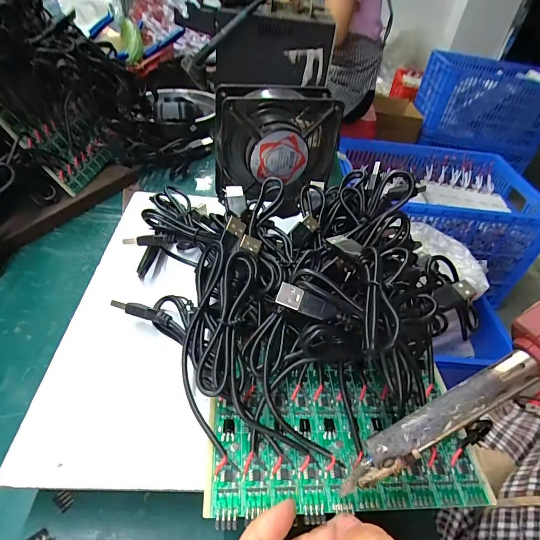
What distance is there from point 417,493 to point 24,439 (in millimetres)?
196

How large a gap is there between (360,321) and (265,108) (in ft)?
0.851

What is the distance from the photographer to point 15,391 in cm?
23.5

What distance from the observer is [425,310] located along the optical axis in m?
0.234

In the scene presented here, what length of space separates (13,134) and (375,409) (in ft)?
1.203

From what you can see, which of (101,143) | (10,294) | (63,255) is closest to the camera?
(10,294)

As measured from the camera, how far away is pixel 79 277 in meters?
0.313

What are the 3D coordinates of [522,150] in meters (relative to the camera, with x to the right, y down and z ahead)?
(1.389, -0.655, 2.050)

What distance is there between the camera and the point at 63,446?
184mm

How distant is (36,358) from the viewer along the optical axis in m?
0.254

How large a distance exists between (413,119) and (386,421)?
2203 mm

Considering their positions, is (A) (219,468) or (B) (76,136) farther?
(B) (76,136)

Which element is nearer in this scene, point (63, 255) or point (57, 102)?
point (63, 255)

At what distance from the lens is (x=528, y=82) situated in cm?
203.3

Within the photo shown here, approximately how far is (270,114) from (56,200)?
22.5 centimetres

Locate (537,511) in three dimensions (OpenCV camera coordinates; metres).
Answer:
(0.182, 0.164, 0.253)

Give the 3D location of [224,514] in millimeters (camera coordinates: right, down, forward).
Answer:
(-21, 110, 167)

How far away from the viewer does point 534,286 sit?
1.551 meters

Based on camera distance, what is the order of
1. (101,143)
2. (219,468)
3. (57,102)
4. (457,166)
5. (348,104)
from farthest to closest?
(457,166) → (348,104) → (101,143) → (57,102) → (219,468)

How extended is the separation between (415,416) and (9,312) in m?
0.287

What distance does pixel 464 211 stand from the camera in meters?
1.156

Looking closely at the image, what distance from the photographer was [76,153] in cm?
38.0
